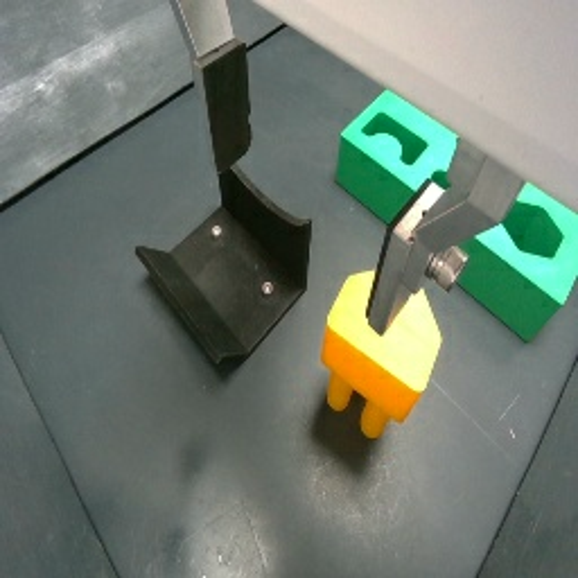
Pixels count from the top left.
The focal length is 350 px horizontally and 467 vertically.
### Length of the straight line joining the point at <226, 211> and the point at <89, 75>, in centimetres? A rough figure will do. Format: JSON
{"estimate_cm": 22}

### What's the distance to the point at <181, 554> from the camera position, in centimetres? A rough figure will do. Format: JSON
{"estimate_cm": 25}

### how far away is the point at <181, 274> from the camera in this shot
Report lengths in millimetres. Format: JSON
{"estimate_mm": 337}

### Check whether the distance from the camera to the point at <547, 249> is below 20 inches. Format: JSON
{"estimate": true}

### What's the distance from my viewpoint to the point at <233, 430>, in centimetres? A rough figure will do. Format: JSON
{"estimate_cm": 28}

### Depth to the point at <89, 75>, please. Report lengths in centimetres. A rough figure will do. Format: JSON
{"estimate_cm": 42}

